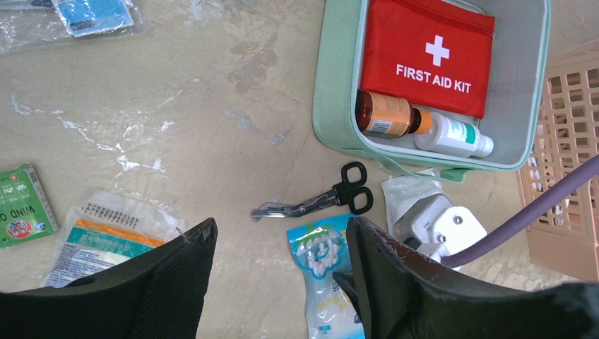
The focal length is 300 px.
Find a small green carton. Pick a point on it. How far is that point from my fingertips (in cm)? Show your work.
Where the fingertips would meet: at (288, 223), depth ≈ 14.8 cm
Small green carton: at (27, 222), depth ≈ 23.7 cm
Ahead = object depth − fingertip depth = 23.7 − 14.8 = 8.9 cm
Right of the fingertips ≈ -21.0 cm
Down from the fingertips ≈ 1.4 cm
Straight-line distance = √(ahead² + right² + down²) = √(8.9² + (-21.0)² + 1.4²) = 22.9 cm
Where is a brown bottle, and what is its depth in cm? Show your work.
Pixel: (388, 118)
Edge pixels: (388, 138), (396, 97)
Size in the image = √((396 − 388)² + (138 − 97)²) = 42 px
Physical size ≈ 4.3 cm
Depth = focal length × physical size ÷ size in the image = 300 × 4.3 ÷ 42 = 30.7 cm
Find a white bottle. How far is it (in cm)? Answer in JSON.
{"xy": [454, 138], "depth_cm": 34.7}
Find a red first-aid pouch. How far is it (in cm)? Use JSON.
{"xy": [429, 38], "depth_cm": 35.9}
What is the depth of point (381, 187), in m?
0.377
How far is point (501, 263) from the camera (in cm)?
47.4
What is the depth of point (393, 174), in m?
0.384
